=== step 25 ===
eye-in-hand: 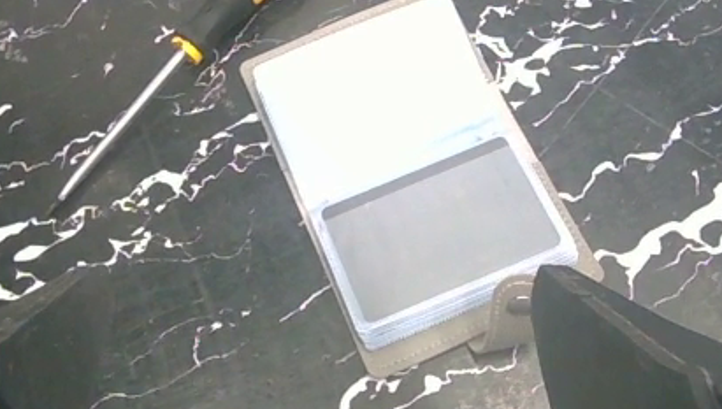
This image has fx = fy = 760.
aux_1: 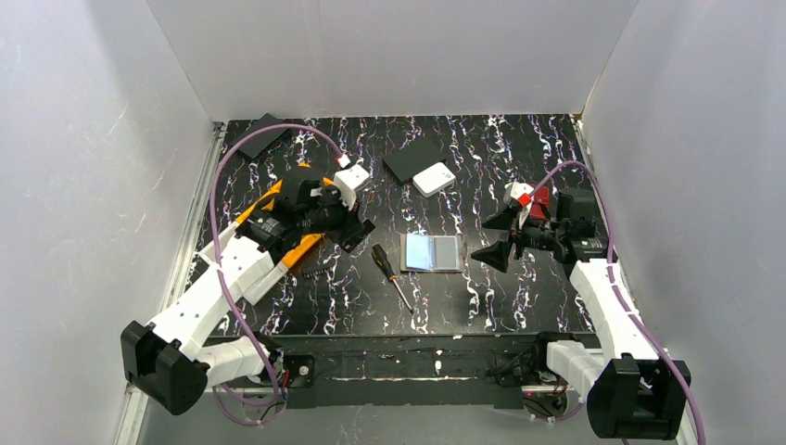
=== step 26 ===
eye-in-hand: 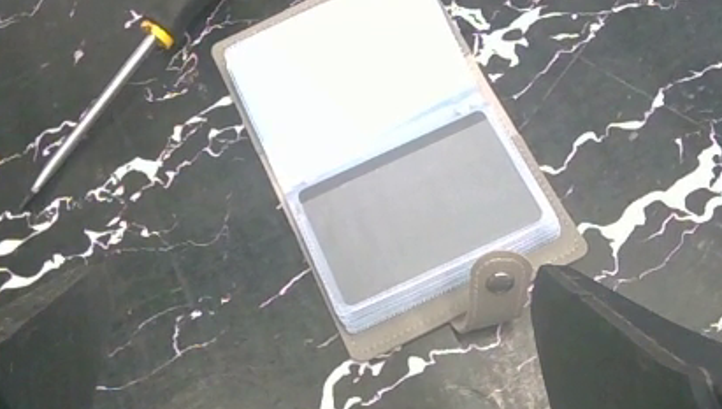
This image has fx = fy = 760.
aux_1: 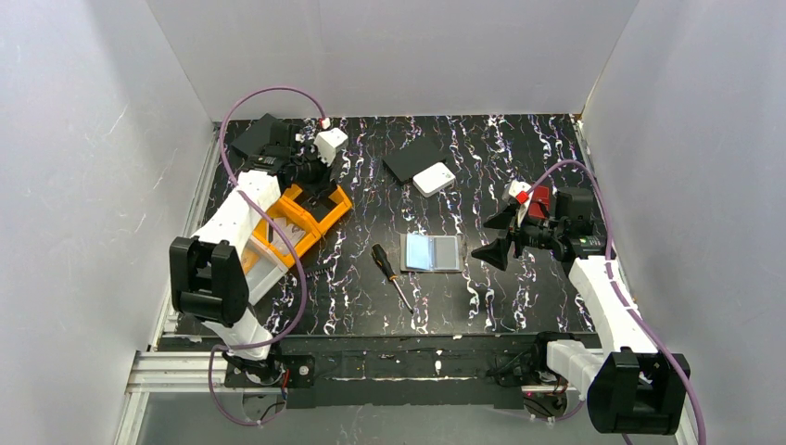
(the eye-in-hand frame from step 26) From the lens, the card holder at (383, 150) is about 32.1 centimetres away.
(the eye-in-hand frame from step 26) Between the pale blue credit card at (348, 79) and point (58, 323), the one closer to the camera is point (58, 323).
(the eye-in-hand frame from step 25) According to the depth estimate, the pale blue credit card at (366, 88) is 33.6 centimetres from the camera.
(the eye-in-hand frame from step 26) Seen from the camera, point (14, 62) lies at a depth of 36.8 centimetres.
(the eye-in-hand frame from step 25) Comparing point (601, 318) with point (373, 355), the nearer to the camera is point (601, 318).
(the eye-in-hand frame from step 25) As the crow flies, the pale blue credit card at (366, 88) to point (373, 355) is 11.5 centimetres.
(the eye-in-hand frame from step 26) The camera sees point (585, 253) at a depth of 31.0 centimetres.
